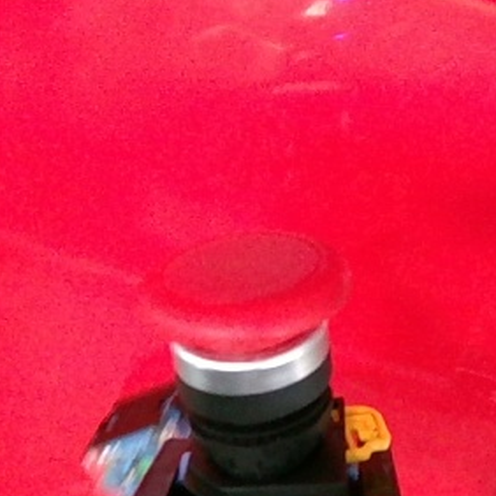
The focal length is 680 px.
Q: Estimate the red-capped button's real width, not how big it looks in the image. Write numbers in words.
A: four centimetres
Q: Camera-to-red-capped button range? Write numbers in words.
A: thirteen centimetres
